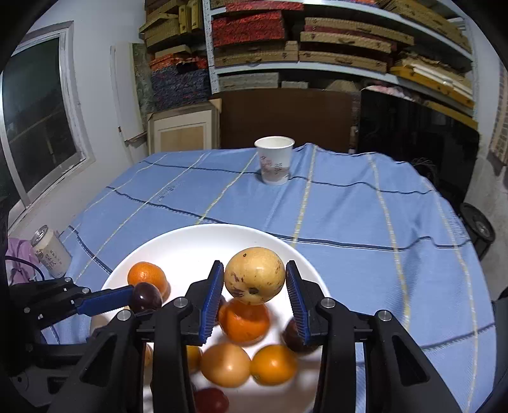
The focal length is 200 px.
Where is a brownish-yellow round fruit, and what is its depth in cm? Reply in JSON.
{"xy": [254, 274], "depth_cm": 11.1}
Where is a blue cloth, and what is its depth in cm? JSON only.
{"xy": [383, 240], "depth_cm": 24.8}
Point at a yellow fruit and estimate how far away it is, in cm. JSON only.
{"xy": [274, 364], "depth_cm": 11.4}
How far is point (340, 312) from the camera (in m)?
0.070
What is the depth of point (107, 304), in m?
0.110
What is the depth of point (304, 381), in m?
0.114
